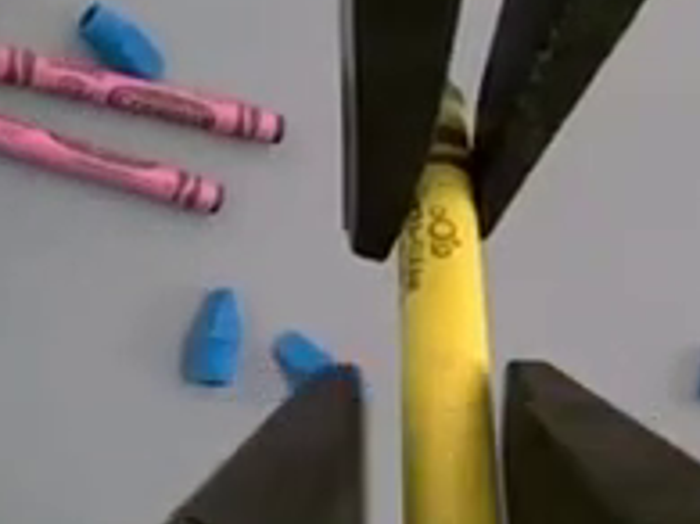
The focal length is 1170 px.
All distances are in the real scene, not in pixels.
distance the spot at 425,98 to the spot at 281,454 ... 4.6 centimetres.
farther object (the spot at 529,310 | the spot at 511,120) ... The spot at 529,310.
distance from the spot at 698,522 to the spot at 281,26 ... 26.8 centimetres.
which nearer the spot at 281,26 vs the spot at 281,454 ... The spot at 281,454.
